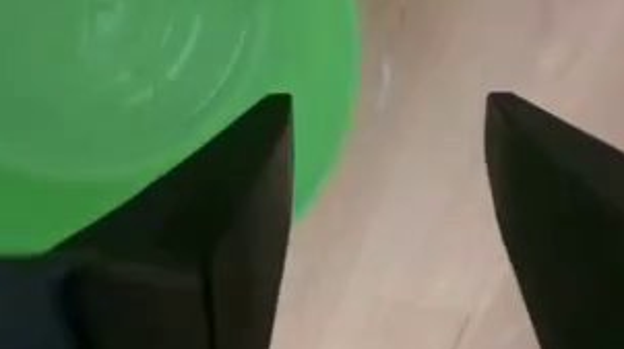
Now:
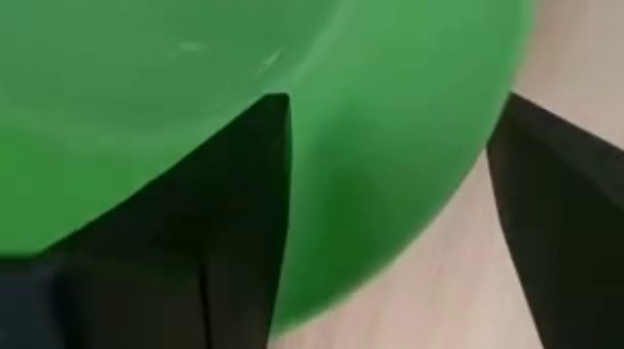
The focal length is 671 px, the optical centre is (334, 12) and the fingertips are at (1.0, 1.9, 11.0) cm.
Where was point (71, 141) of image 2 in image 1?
[25, 174]
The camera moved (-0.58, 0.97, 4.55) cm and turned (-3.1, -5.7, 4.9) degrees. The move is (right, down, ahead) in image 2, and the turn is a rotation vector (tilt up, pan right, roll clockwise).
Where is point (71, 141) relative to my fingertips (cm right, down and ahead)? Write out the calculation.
In image 1: (25, 174)
Lens distortion: small
With the camera's turn undone = (25, 174) rotated by (3.1, 5.7, -4.9) degrees = (118, 152)
Disparity in x = 118 - 71 = 47 px
Pixels from centre = 118 - 334 = -216 px
Depth = (focal length × move right - pixels from centre × move ahead) / disparity = (671 × (-0.58) - (-216) × 4.55) / 47 = (-389.18 - (-982.8)) / 47 = 593.62 / 47 = 12.6 cm
Right of the camera = (x - centre x) × depth / focal length = (71 - 334) × 12.6 / 671 = -4.9 cm
Down from the camera = (y - centre y) × depth / focal length = (141 - 12) × 12.6 / 671 = 2.4 cm
From the fingertips = (right, down, depth) - fingertips = (-4.9, 2.4, 12.6) - (1.0, 1.9, 11.0) = (-5.9, 0.5, 1.6) cm
Between the fingers? no
